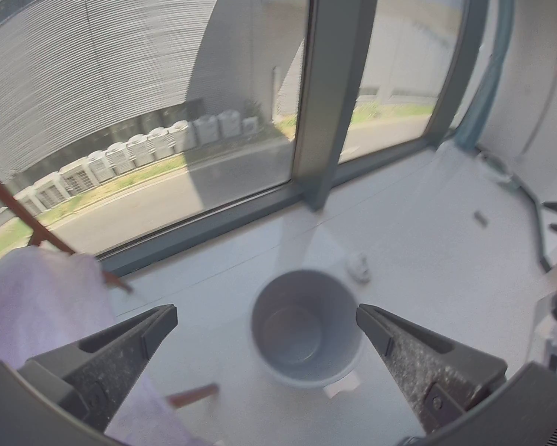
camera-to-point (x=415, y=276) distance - 648 mm.
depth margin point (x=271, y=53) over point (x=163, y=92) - 60 mm.
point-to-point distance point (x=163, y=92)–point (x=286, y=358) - 747 mm.
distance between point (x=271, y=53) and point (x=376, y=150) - 927 mm.
